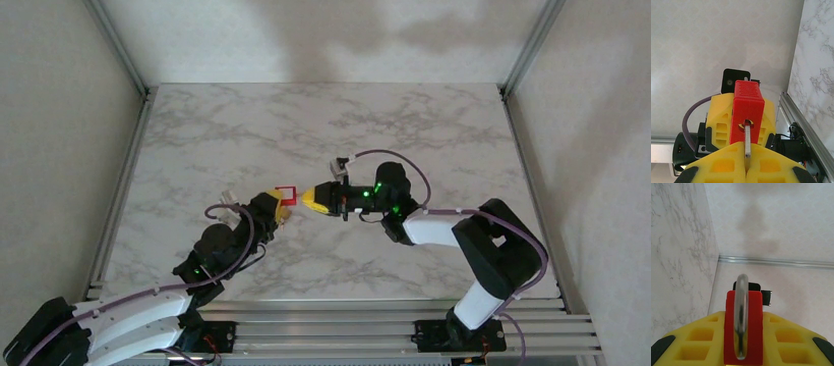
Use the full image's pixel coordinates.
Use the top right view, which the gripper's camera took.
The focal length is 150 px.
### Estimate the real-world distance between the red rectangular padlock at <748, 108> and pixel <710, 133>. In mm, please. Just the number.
61

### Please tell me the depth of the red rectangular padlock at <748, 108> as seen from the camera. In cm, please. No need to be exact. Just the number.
10

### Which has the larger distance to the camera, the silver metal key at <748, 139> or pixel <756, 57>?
pixel <756, 57>

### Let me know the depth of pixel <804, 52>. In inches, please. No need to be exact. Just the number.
18

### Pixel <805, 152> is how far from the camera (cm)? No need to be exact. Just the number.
40

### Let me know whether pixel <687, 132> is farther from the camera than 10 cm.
yep

